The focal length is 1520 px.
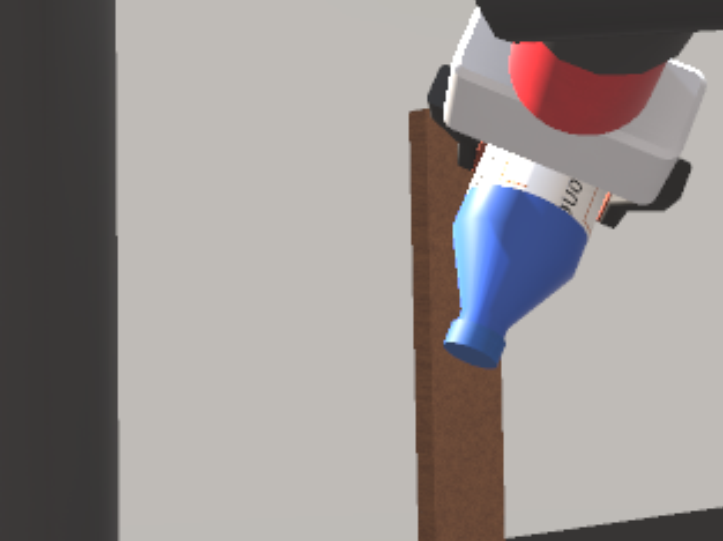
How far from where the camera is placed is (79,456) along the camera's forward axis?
353 millimetres

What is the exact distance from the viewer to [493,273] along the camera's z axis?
2.529 ft

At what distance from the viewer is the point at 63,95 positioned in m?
0.350

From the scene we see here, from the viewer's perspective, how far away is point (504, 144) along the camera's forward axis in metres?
0.721

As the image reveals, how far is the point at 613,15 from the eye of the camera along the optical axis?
525 mm

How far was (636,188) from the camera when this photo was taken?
704 millimetres

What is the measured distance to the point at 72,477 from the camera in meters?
0.351

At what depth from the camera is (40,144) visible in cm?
34.4
